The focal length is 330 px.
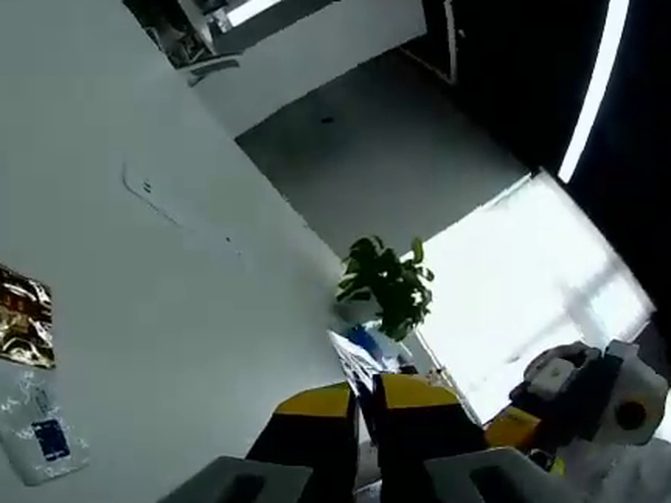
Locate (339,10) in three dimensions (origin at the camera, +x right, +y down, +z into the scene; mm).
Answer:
(-10, -2023, 2229)

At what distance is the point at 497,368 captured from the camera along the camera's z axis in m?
2.178

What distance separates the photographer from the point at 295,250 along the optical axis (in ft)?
3.410

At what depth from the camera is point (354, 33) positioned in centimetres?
247.6

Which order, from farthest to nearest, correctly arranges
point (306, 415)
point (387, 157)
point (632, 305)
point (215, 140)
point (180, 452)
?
point (387, 157), point (632, 305), point (215, 140), point (180, 452), point (306, 415)

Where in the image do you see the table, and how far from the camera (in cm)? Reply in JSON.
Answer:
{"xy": [93, 134], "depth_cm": 30.0}

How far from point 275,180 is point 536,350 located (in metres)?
2.857

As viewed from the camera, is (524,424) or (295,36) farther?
(295,36)

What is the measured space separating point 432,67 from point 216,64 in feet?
8.973

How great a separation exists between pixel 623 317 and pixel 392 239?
7.130 feet

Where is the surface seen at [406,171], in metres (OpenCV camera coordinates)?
(0.647, -0.735, 2.916)

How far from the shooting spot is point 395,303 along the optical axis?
104.3 centimetres

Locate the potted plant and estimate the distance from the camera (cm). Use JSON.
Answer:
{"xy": [385, 283], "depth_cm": 105.0}

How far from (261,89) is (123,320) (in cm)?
282.3

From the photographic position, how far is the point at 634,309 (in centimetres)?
186.9

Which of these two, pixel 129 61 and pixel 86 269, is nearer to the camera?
pixel 86 269

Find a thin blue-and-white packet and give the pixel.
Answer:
(362, 351)

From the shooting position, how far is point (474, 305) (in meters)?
2.412

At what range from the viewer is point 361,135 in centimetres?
317.6

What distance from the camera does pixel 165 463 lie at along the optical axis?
185 millimetres
